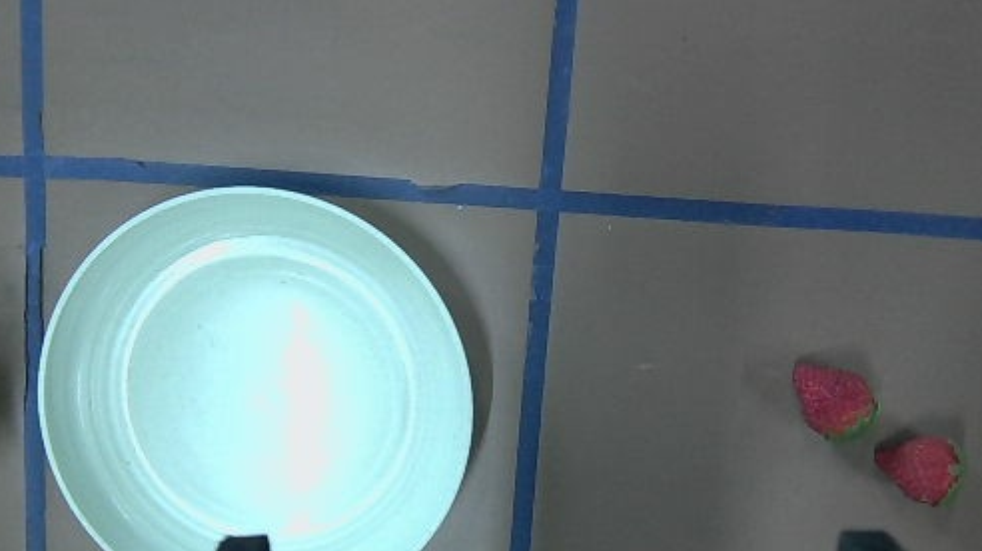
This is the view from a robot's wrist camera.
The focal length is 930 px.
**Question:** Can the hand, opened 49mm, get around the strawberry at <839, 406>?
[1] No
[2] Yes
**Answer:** 2

